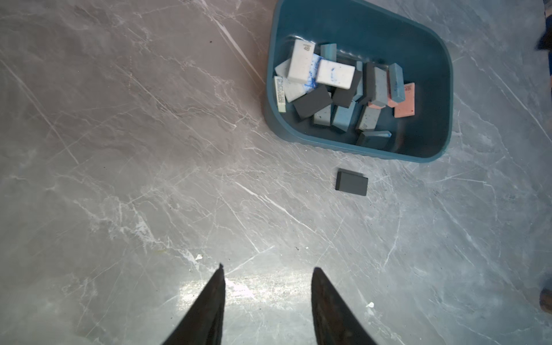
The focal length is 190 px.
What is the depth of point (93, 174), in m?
0.204
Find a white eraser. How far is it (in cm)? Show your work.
Location: (301, 61)
Edges: (290, 59), (311, 64)
Size in pixels = √((311 − 290)² + (64 − 59)²) = 22 px
Real size ≈ 2.5 cm
Depth = focal length × real size ÷ size in pixels = 190 × 2.5 ÷ 22 = 21.6 cm
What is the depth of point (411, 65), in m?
0.286
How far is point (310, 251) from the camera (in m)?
0.258
